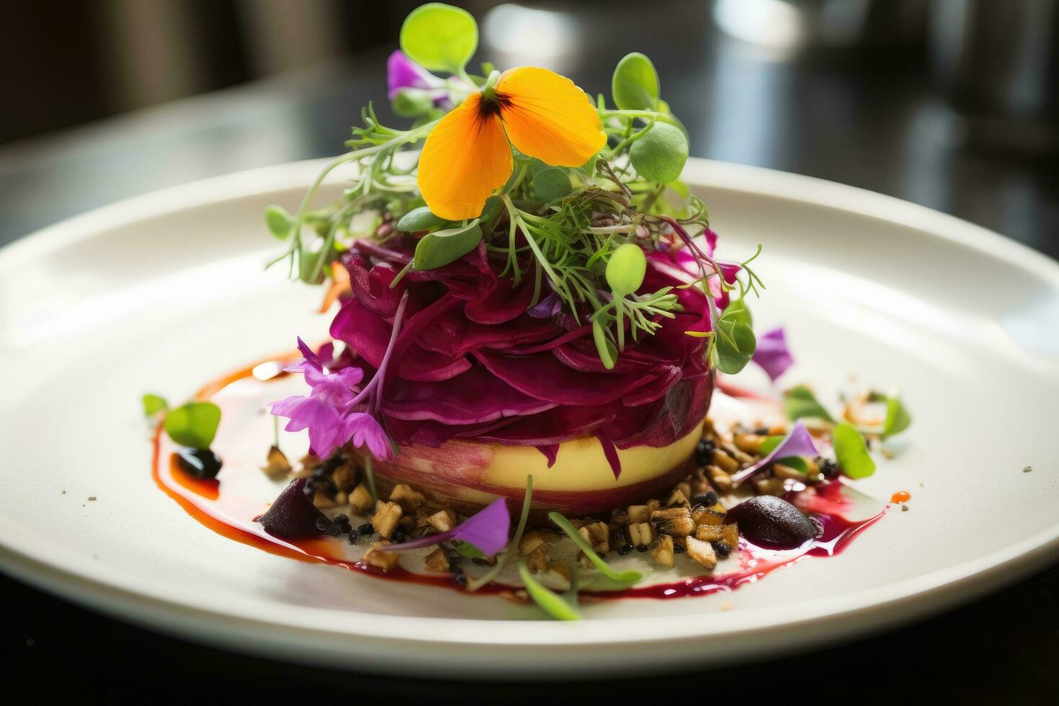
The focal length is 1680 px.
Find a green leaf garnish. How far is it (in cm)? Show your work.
Location: (511, 545)
Edge pixels: (477, 590), (532, 474)
Apparent span = sqrt((532 - 477)^2 + (590 - 474)^2) = 128 px
Real span: about 2.6 cm
Distance = focal length * real span / apparent span = 1680 * 2.6 / 128 = 34.1 cm
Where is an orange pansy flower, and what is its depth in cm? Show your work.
Location: (499, 128)
Edge pixels: (421, 185), (583, 94)
Apparent span = sqrt((583 - 421)^2 + (185 - 94)^2) = 186 px
Real span: about 3.8 cm
Distance = focal length * real span / apparent span = 1680 * 3.8 / 186 = 34.3 cm
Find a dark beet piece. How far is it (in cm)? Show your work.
Location: (772, 522)
Edge pixels: (727, 511), (819, 534)
Apparent span = sqrt((819 - 727)^2 + (534 - 511)^2) = 95 px
Real span: about 2.0 cm
Distance = focal length * real span / apparent span = 1680 * 2.0 / 95 = 35.4 cm
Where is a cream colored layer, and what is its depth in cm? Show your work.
Location: (586, 465)
Edge pixels: (486, 473), (694, 450)
Apparent span = sqrt((694 - 486)^2 + (473 - 450)^2) = 209 px
Real span: about 4.5 cm
Distance = focal length * real span / apparent span = 1680 * 4.5 / 209 = 36.2 cm
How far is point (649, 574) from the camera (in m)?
0.343
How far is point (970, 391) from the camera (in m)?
0.408
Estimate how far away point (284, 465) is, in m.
0.380
